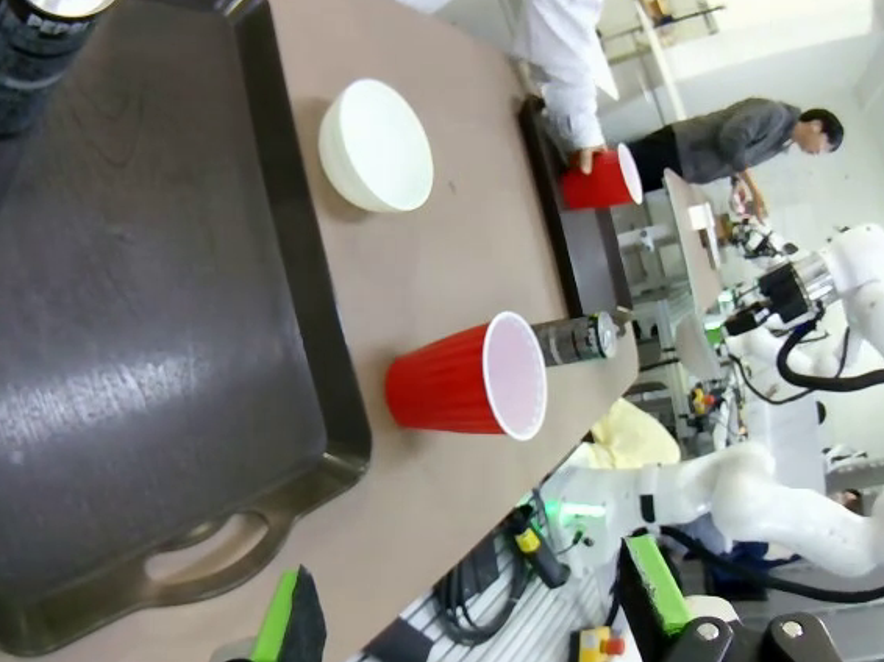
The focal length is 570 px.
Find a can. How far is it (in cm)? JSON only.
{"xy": [575, 339], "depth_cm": 59.0}
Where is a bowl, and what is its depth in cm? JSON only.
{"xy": [377, 163], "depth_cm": 41.4}
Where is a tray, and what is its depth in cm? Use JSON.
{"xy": [152, 384], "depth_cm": 28.4}
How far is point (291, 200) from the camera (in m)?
0.377
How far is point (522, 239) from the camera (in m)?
0.726
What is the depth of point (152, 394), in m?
0.284
